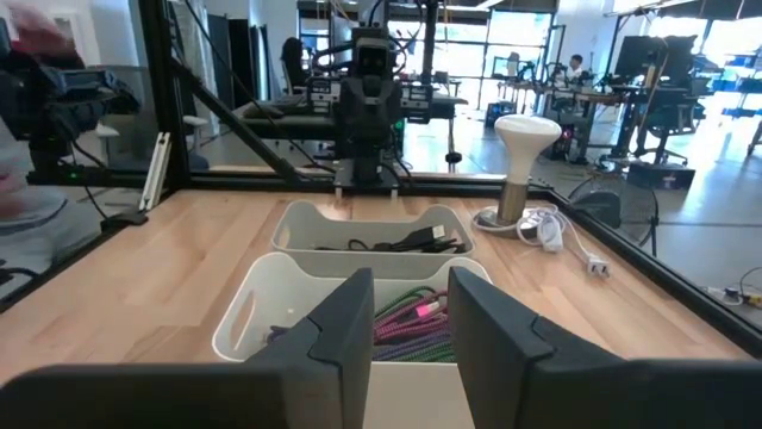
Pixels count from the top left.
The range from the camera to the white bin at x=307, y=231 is 47.4cm.
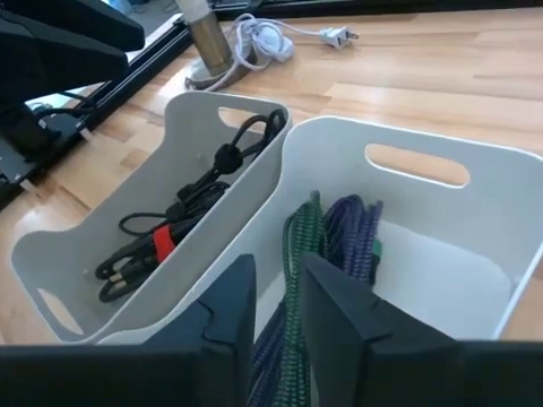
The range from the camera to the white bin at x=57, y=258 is 28.3cm.
